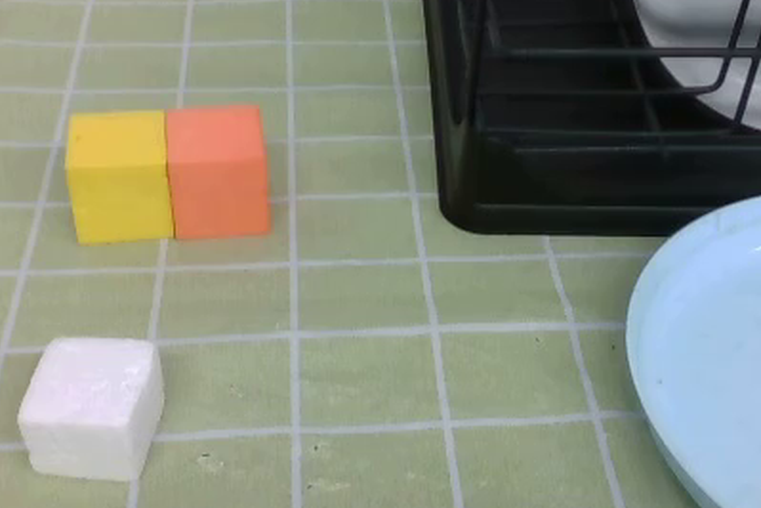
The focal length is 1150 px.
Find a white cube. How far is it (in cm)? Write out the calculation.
Location: (90, 407)
Opposite edges: (84, 479), (97, 338)
Apparent span = √((97 - 84)² + (479 - 338)²) = 142 px
Real span ≈ 4.5 cm
Distance from the camera = focal length × real span / apparent span = 1150 × 4.5 / 142 = 36.4 cm
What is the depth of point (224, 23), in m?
0.603
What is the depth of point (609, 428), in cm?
38.7
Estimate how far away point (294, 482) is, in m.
0.368
